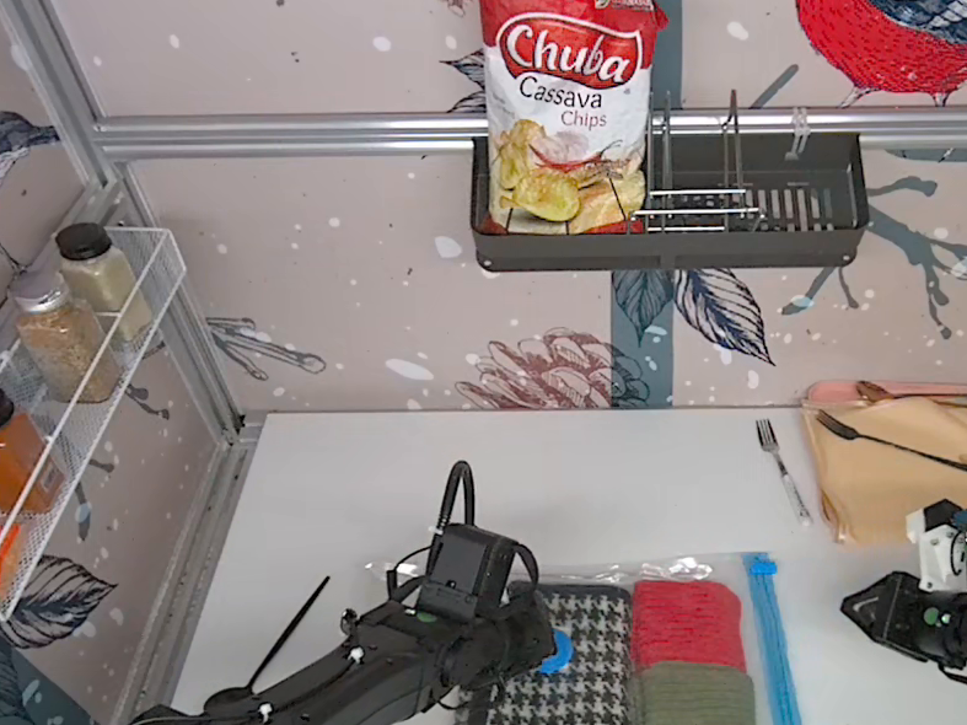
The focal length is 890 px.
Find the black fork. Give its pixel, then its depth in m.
(950, 463), 1.174 m
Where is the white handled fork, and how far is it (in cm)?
(801, 513), 111.4 cm
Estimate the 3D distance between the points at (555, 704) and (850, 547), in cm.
40.6
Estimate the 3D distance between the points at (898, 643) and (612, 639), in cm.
30.5
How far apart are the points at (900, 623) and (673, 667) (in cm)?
24.9
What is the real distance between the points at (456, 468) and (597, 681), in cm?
29.1
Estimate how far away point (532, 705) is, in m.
0.915
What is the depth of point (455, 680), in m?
0.681
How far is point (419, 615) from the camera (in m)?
0.691
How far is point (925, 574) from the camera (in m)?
0.815
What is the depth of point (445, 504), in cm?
74.7
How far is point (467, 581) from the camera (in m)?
0.722
